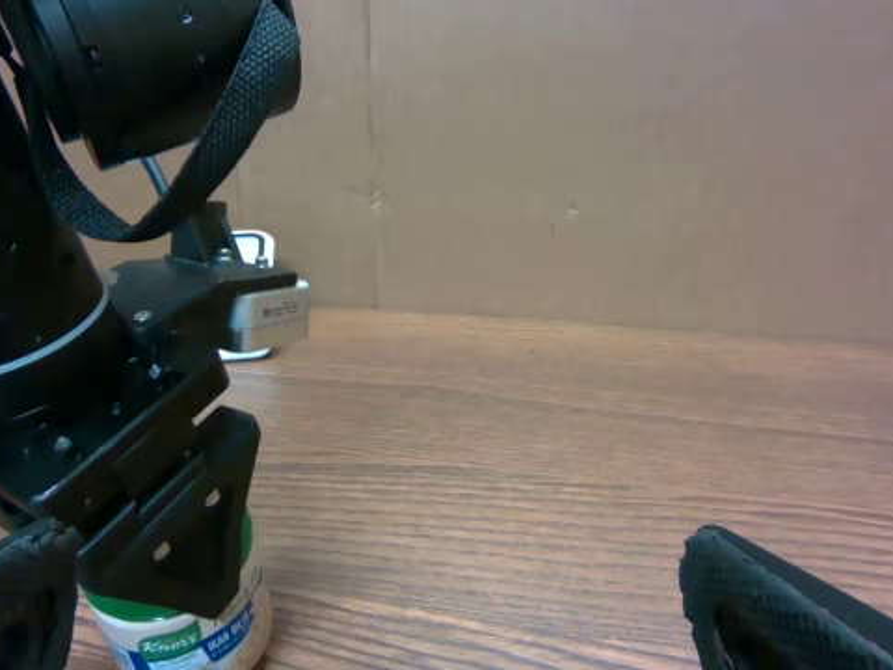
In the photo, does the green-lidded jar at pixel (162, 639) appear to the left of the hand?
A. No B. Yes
B. Yes
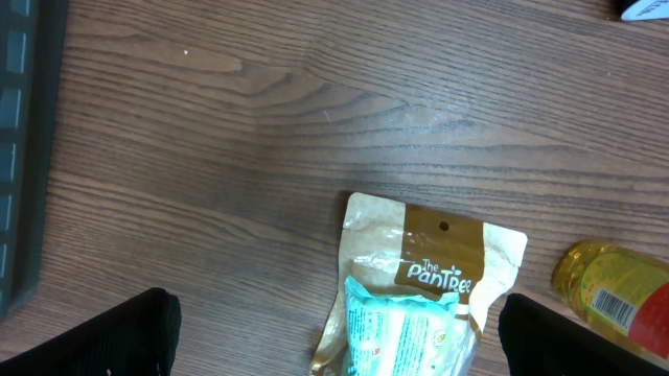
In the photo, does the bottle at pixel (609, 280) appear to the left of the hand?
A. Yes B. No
B. No
